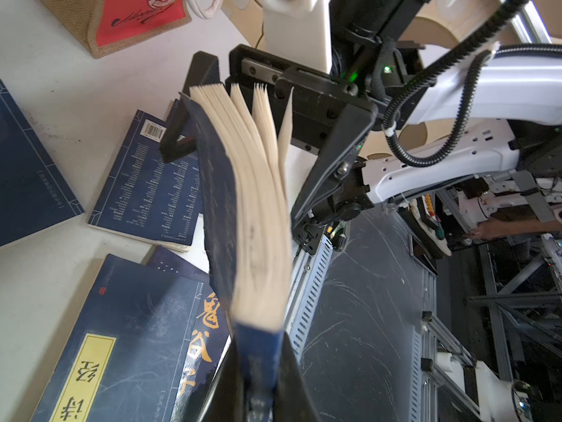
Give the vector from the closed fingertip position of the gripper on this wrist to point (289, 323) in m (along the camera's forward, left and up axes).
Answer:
(0.322, -0.022, -0.135)

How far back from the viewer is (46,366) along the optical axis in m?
0.225

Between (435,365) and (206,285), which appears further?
(435,365)

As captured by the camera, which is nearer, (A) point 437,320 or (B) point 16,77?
(B) point 16,77

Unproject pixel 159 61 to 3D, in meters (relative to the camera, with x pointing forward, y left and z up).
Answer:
(0.419, 0.228, 0.262)

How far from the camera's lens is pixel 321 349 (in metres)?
0.447

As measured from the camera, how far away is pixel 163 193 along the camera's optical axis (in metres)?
0.333

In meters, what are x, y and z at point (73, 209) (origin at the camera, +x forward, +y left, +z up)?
(0.268, 0.257, 0.002)

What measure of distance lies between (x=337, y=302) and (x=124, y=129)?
0.497 meters

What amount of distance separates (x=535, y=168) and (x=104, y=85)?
24.80 inches

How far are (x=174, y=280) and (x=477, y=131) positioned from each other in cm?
47.7

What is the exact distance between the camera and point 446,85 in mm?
255

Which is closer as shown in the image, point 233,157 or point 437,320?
point 233,157

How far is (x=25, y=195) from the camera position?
24.2cm

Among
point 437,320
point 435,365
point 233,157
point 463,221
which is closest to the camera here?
point 233,157

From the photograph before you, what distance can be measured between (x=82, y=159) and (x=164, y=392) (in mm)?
300

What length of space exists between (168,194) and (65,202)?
0.394ft

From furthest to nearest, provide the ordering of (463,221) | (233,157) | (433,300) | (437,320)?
(463,221) → (433,300) → (437,320) → (233,157)

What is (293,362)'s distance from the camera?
2.98 inches

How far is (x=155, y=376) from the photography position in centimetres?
26.5

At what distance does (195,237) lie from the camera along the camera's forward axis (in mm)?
361

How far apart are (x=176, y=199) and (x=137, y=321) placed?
15.9 centimetres

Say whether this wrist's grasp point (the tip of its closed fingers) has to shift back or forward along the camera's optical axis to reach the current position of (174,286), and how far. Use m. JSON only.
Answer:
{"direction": "forward", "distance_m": 0.208}

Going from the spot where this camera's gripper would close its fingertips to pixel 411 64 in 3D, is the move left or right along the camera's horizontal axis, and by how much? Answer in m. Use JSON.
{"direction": "right", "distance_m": 0.140}

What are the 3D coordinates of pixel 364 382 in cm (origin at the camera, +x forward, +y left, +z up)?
(48.8, -16.4, -32.1)

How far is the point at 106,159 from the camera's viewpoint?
12.40 inches

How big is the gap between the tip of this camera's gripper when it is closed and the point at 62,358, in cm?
25.2
